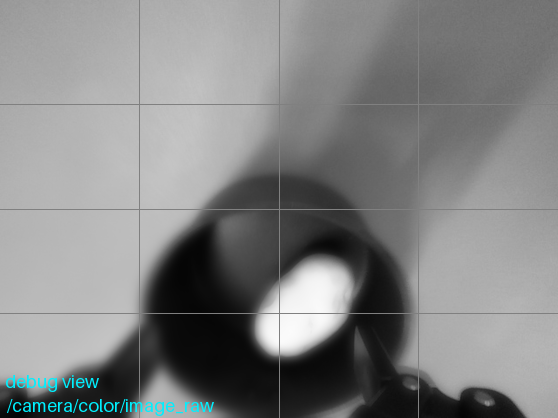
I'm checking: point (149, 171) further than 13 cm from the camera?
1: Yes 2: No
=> 1
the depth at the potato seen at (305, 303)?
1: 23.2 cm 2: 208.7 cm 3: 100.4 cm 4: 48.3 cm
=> 1
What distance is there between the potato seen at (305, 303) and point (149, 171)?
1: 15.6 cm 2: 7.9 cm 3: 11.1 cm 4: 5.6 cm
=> 1
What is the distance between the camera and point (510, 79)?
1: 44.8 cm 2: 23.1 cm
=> 2
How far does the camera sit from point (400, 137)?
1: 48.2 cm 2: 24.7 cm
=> 2
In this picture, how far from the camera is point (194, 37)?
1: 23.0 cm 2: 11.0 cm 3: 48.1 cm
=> 1
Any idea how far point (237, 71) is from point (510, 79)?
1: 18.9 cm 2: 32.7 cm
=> 1
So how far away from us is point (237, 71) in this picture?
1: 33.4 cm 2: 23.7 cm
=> 2
